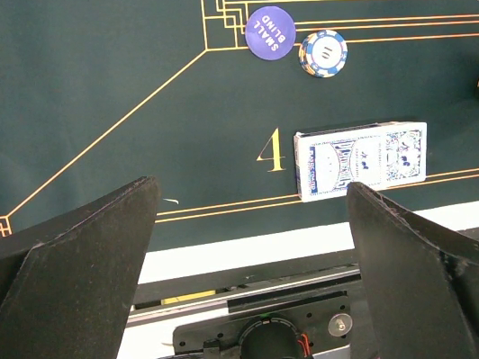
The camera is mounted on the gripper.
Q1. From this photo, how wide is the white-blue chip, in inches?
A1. Just about 1.6 inches.

